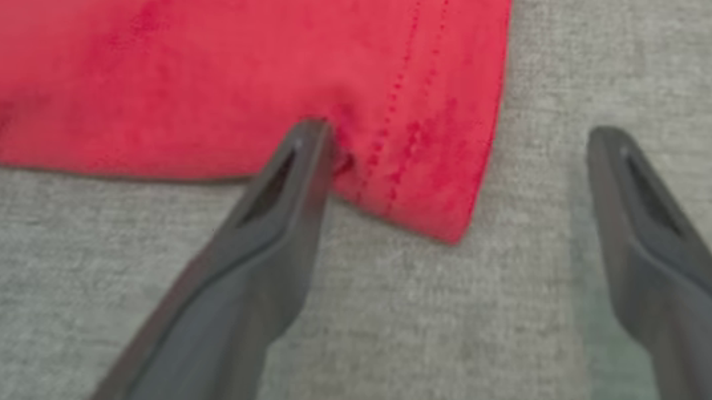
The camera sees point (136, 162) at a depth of 12.2 centimetres.
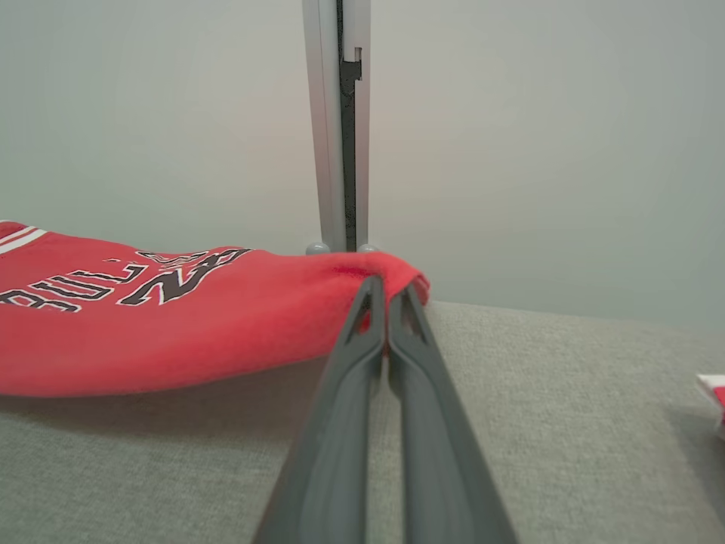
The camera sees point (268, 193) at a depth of 55.0 centimetres.
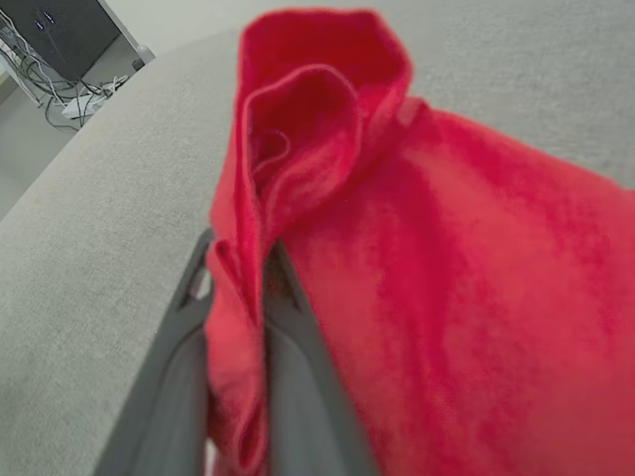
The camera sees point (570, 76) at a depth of 22.5 centimetres.
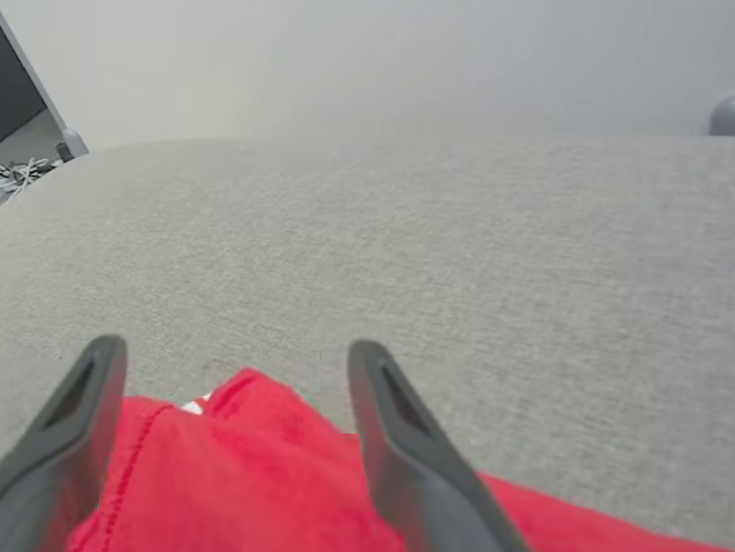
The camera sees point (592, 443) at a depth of 17.8 centimetres.
